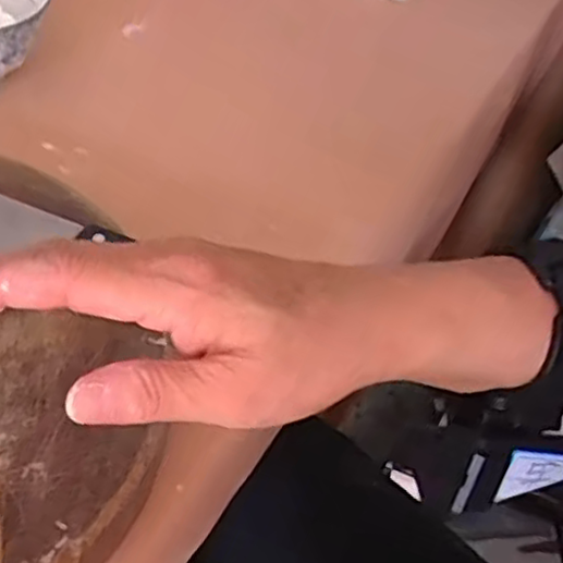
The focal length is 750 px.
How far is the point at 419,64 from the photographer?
0.915 m

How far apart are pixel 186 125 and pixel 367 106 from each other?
0.660 ft

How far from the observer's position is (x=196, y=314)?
0.767ft

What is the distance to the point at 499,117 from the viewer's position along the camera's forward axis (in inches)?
38.17

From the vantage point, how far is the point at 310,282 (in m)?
0.258

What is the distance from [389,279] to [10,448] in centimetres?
17.6

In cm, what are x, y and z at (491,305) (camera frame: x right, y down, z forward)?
(7.2, 1.1, 28.5)

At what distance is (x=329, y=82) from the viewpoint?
2.928ft

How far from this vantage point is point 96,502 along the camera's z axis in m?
0.299

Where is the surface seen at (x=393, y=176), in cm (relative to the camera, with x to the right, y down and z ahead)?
(12.4, -11.4, 97.7)

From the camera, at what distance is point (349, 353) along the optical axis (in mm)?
254

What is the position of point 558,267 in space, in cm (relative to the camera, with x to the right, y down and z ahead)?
(9.8, -0.1, 30.3)

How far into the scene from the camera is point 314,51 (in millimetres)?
869

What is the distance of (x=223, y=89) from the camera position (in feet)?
2.894

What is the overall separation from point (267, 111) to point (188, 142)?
9.4 centimetres
